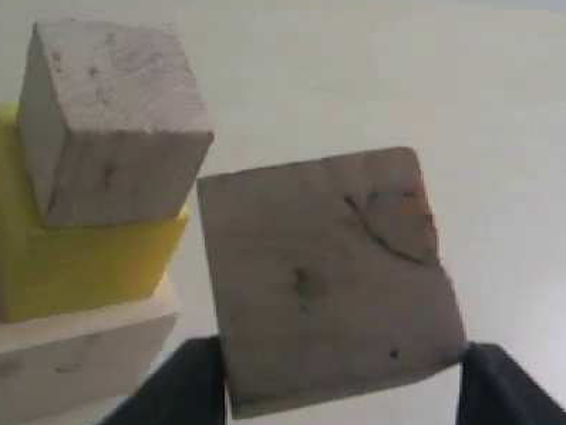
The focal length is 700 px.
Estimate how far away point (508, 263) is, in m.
0.560
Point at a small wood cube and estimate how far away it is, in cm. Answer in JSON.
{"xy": [322, 272], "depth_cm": 11.3}
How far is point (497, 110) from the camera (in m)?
0.693
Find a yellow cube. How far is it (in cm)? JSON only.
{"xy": [76, 252], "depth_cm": 26.3}
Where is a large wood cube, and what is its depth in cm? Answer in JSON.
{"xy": [61, 344], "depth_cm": 29.2}
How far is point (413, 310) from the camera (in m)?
0.112
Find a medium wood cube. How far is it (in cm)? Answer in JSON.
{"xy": [110, 115], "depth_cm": 22.3}
